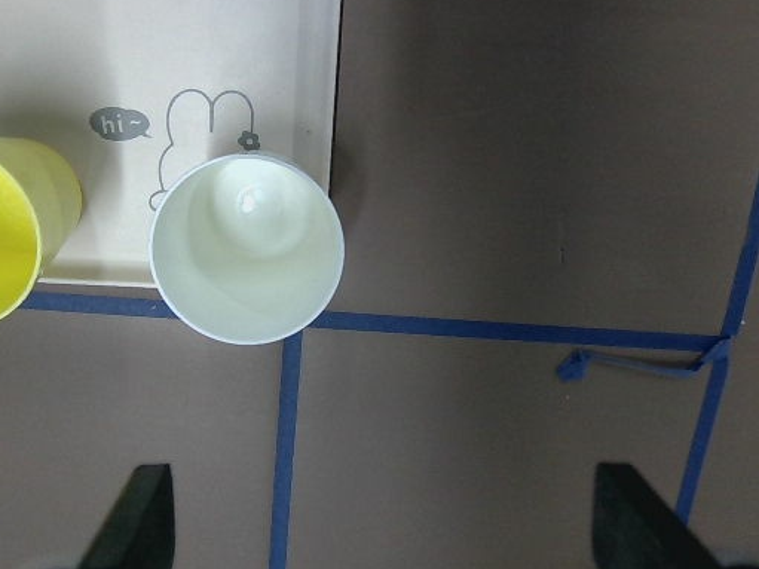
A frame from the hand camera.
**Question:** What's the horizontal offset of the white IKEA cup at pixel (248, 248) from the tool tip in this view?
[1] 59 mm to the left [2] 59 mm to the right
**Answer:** 1

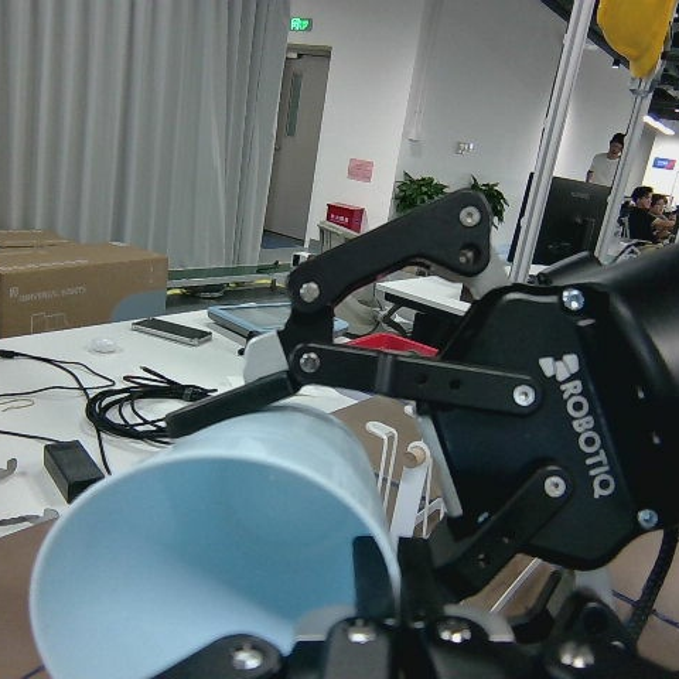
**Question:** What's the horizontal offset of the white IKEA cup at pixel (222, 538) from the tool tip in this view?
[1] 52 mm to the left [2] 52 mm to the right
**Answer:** 1

